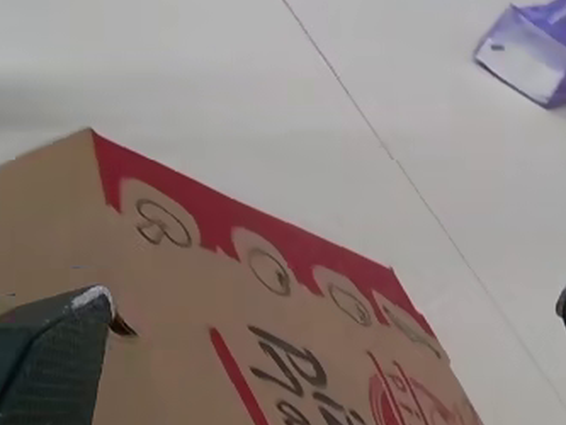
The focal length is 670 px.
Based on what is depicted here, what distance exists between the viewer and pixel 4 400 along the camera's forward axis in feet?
0.21

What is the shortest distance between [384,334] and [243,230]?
0.07 m

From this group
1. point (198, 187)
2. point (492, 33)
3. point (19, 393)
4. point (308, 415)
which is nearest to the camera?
point (19, 393)

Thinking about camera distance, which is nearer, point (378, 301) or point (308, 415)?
point (308, 415)

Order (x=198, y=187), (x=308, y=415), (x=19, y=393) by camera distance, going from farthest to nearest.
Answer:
(x=198, y=187), (x=308, y=415), (x=19, y=393)

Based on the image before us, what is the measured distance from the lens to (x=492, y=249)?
43.9 centimetres

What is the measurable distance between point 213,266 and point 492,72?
0.52 m

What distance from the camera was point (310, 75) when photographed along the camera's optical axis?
57.5cm

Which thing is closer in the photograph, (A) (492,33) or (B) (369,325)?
(B) (369,325)

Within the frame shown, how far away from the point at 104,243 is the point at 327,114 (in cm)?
38.2

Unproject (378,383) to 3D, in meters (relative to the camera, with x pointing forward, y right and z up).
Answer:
(0.215, 0.031, -0.055)

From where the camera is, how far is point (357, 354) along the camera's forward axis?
22.0 cm

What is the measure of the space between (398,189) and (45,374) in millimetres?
410

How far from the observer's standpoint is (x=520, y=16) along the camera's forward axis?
0.60m

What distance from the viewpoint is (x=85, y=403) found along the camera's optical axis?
0.09m

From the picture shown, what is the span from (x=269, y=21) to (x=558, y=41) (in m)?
0.26

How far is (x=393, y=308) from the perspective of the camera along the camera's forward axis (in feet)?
0.91

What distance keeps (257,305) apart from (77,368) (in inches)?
4.29

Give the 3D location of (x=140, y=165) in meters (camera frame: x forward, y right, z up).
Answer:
(0.201, -0.043, 0.014)

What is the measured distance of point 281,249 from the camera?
0.763ft

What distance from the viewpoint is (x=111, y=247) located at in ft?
0.54

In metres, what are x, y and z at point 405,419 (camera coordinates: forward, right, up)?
(0.211, 0.039, -0.066)
